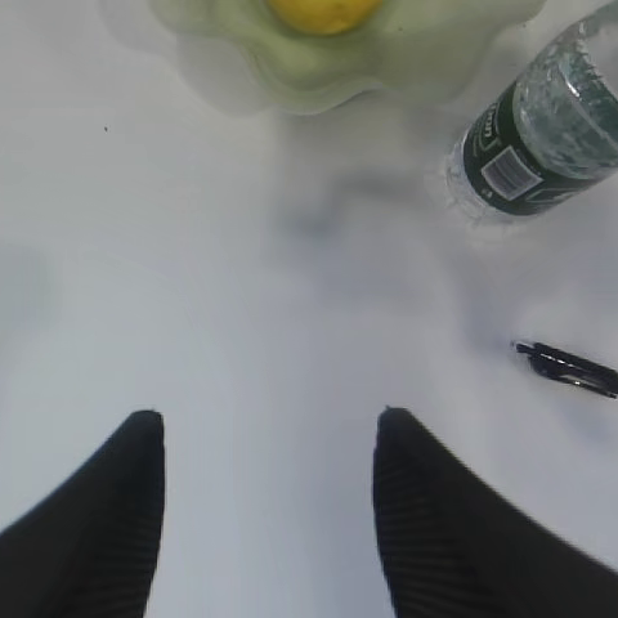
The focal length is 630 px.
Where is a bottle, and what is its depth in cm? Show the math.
Pixel: (586, 110)
Edge pixels: (534, 59), (604, 178)
Size in the image = √((604 − 534)² + (178 − 59)²) = 138 px
Real size ≈ 5.7 cm
Distance = focal length × real size / size in the image = 630 × 5.7 / 138 = 26.0 cm
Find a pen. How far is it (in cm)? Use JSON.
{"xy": [558, 366], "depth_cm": 33.5}
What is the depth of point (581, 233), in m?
0.36
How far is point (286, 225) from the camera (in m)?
0.34
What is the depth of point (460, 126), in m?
0.36
